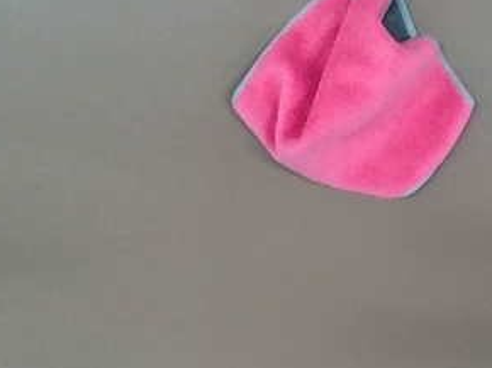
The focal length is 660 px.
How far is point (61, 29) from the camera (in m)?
0.539
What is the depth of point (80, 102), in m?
0.556
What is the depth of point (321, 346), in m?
0.624
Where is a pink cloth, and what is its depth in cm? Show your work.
Position in the image: (362, 111)
Endpoints: (305, 6), (449, 150)
Span in pixels = sqrt((449 - 305)^2 + (150 - 6)^2) = 204 px
Real span ≈ 17.0 cm
Depth = focal length * real span / span in pixels = 660 * 17.0 / 204 = 55.0 cm
